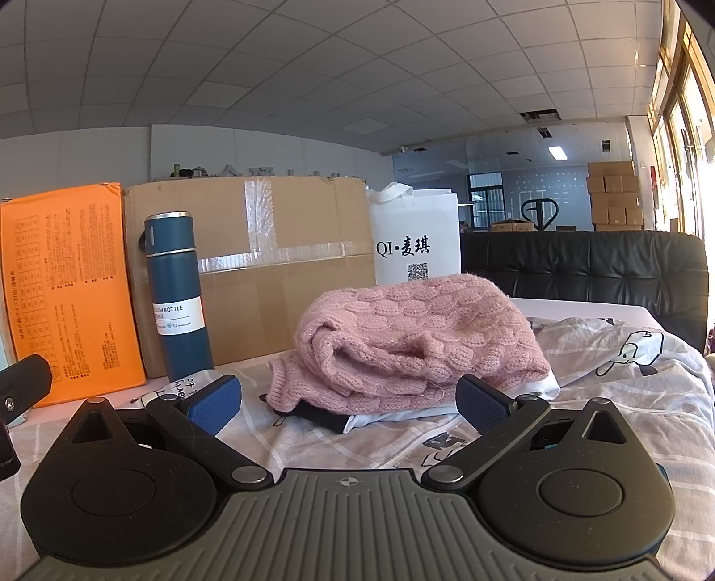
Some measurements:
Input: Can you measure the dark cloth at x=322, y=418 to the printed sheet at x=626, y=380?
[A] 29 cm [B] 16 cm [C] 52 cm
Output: A
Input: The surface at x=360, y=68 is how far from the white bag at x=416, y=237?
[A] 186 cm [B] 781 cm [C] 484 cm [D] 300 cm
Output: D
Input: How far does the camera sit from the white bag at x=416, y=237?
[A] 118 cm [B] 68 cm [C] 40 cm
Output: B
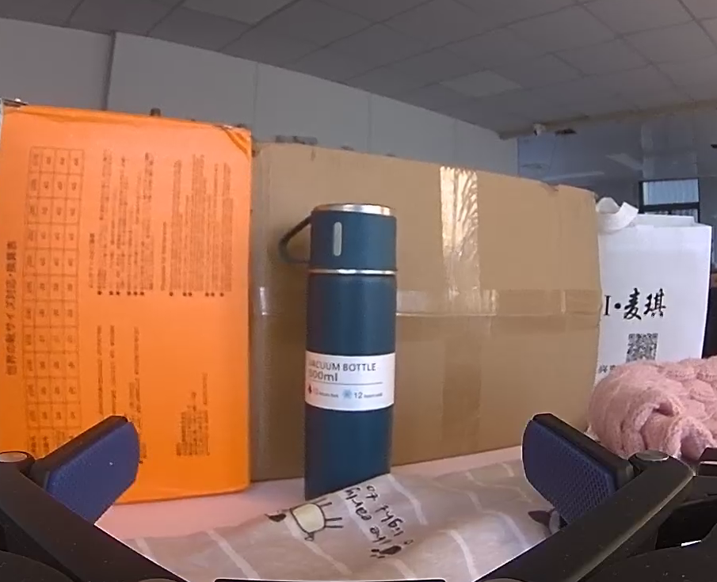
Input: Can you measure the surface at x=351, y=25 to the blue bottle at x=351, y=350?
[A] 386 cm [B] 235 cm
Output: A
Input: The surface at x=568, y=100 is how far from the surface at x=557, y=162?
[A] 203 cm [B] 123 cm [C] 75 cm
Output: B
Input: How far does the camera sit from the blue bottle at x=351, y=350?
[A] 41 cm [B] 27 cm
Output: A
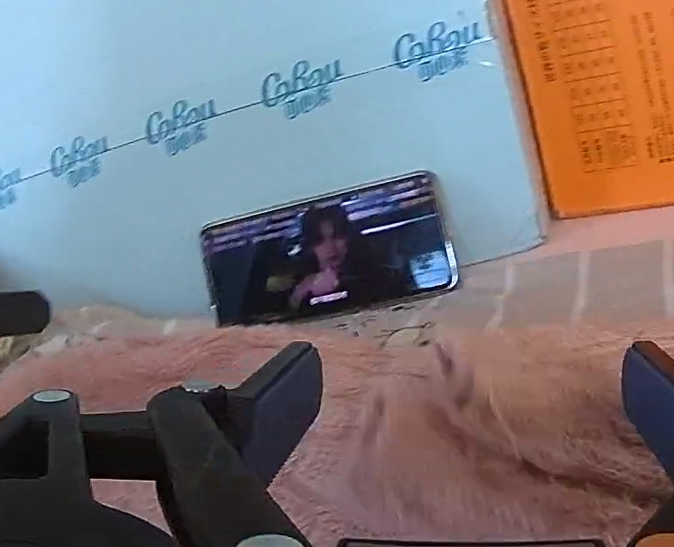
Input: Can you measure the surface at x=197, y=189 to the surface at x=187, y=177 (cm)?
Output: 1 cm
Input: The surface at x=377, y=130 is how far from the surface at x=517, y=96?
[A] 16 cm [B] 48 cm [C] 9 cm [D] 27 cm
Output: C
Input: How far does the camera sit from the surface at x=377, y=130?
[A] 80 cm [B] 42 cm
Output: B
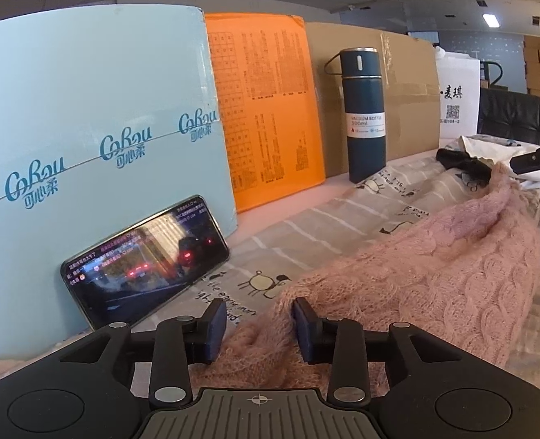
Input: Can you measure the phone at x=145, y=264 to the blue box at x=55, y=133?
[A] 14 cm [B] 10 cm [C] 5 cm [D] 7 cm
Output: A
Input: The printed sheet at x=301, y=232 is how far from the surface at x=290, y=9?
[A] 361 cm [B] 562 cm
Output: B
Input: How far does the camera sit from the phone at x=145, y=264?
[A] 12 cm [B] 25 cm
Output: B
